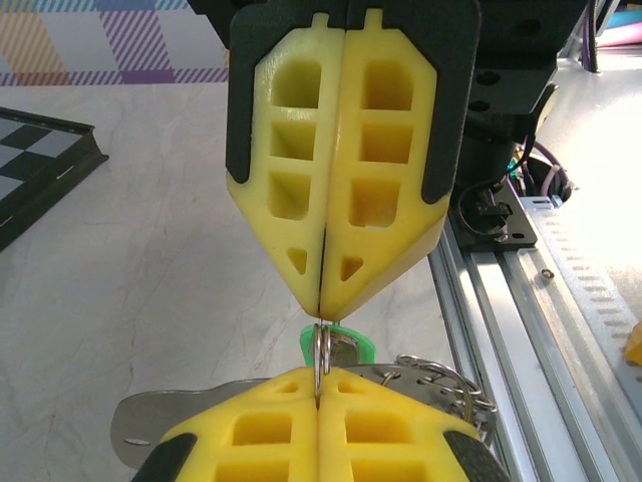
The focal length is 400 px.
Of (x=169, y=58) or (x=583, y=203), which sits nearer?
(x=583, y=203)

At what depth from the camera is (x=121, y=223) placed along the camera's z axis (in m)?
0.387

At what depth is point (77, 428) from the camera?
0.848 ft

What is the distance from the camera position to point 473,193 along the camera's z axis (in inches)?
14.83

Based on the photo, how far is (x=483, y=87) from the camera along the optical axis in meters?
0.117

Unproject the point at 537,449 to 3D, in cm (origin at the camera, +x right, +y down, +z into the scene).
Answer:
(14.0, 13.1, 24.7)

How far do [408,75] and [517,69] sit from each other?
0.171ft

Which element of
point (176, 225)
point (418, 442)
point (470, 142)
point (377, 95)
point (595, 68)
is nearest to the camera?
point (418, 442)

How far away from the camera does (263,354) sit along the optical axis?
293mm

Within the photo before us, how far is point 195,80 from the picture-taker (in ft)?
2.165

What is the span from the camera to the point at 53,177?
39.4cm

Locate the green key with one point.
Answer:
(359, 343)

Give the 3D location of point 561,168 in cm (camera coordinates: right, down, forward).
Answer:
(26.5, -8.0, 42.0)

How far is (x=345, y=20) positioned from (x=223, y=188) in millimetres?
355

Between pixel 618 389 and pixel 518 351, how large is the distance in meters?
0.066

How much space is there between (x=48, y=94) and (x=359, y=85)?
0.650 meters

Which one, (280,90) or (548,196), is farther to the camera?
(548,196)

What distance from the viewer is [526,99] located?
119 millimetres
